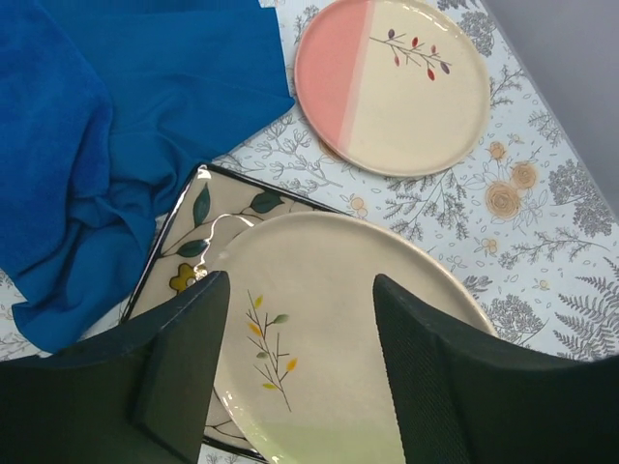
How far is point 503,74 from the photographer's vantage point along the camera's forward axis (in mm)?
424

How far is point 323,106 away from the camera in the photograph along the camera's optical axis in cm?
37.2

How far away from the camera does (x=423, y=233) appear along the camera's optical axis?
37.0 centimetres

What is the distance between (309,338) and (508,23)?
1.510 feet

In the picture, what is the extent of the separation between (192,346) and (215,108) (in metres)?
0.280

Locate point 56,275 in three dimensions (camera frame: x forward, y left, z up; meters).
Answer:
(0.286, 0.187, -0.030)

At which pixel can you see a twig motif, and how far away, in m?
(275, 361), 0.258 m

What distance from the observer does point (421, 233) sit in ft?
1.212

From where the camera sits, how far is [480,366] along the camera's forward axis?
61 mm

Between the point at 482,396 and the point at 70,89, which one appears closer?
the point at 482,396

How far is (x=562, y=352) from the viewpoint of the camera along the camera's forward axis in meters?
0.366

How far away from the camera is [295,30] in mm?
395

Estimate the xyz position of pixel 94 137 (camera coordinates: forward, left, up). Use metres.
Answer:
(0.287, 0.159, 0.075)

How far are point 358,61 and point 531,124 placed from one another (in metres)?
0.206

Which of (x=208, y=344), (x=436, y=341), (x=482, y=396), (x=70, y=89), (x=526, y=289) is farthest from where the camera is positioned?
(x=526, y=289)

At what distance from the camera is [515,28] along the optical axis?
45.8cm

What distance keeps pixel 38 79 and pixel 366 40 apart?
0.998 feet

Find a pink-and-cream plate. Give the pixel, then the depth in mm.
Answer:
(392,81), 391 mm

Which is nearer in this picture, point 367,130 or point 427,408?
point 427,408

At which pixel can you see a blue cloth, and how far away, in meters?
[98, 145], 0.288 meters
